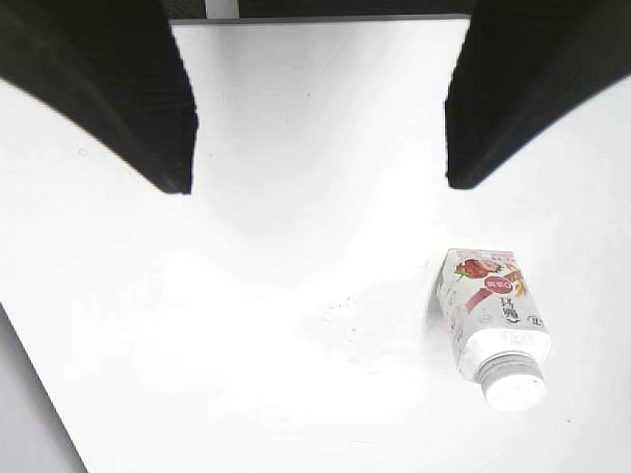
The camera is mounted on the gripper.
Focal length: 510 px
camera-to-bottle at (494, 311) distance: 35.5 cm
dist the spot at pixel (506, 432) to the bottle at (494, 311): 27.1 cm
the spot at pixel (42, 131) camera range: 36.7 cm
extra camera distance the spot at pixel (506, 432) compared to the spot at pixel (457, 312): 18.0 cm
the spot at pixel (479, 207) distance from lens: 39.7 cm
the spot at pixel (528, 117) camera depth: 8.7 cm
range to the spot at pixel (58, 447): 61.1 cm
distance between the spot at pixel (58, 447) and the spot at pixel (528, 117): 68.6 cm
